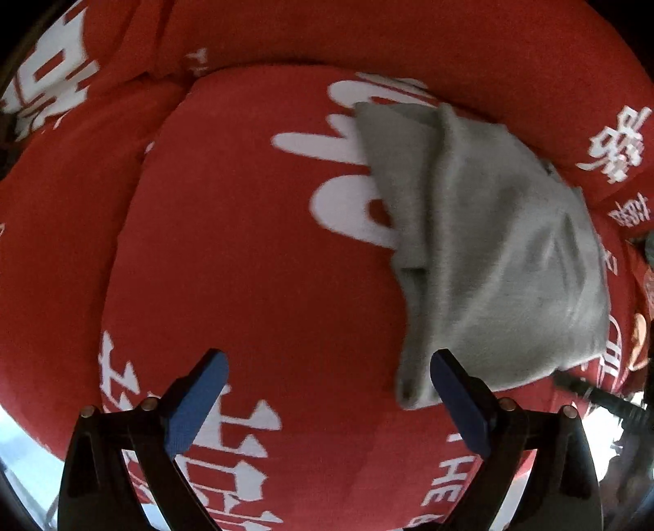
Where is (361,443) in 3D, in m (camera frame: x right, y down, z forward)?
(0.022, 0.113, 0.144)

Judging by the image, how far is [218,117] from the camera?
17.9 cm

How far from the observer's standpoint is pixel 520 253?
0.182 meters

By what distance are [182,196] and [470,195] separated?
0.780 ft

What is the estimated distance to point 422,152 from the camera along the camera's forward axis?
0.604 feet

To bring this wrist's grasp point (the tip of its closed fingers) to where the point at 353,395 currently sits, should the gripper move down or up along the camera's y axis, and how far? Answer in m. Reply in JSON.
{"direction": "down", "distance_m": 0.041}

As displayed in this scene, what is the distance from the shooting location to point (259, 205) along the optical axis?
0.540ft

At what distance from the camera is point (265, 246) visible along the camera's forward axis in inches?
6.28

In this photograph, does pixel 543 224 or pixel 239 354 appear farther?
pixel 543 224

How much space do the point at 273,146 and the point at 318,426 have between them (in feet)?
0.674

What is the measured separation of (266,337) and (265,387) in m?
0.032

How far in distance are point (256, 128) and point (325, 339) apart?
0.174m

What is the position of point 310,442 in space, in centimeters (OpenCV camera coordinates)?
(-1.2, 10.9, 14.0)

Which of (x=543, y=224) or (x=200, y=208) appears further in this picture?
(x=543, y=224)

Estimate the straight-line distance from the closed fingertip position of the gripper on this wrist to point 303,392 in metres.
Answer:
0.043

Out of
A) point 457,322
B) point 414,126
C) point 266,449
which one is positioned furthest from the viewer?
point 414,126

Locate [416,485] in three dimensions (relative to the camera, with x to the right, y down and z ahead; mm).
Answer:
(70, 166, 141)

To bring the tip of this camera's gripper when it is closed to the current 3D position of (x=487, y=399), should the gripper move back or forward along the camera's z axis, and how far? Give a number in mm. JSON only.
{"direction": "back", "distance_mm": 64}

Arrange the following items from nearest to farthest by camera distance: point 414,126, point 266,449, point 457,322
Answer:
point 266,449 → point 457,322 → point 414,126

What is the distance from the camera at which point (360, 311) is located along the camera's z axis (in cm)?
15.9

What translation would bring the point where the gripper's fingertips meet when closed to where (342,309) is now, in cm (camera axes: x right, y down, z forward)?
(0.9, -1.5, 2.8)

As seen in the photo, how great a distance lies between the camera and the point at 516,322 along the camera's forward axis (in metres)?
0.175

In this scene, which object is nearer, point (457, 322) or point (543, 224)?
point (457, 322)

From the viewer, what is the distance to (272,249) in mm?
159

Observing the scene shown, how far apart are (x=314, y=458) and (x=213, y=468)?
0.245ft

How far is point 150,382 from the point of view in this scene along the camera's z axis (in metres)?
0.134

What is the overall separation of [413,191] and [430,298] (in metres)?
0.078
